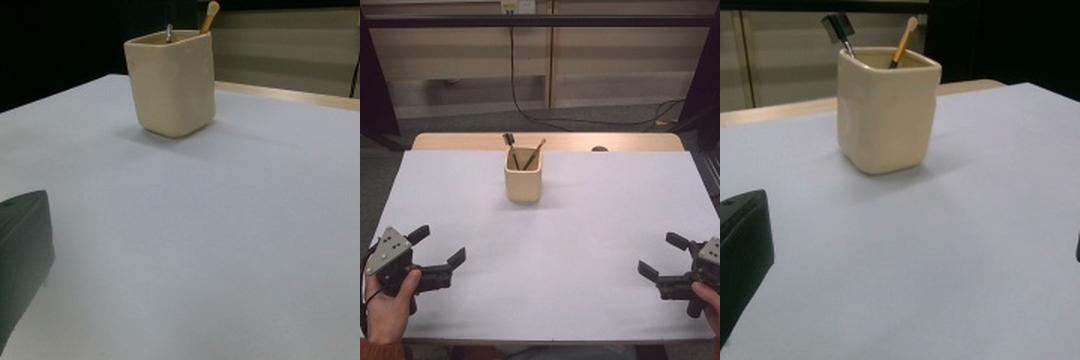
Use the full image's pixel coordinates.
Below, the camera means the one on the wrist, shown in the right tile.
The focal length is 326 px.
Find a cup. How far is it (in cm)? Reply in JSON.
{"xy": [887, 108], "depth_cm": 28.7}
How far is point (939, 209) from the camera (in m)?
0.296
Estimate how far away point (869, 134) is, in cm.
30.1
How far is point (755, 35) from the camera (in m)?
1.326
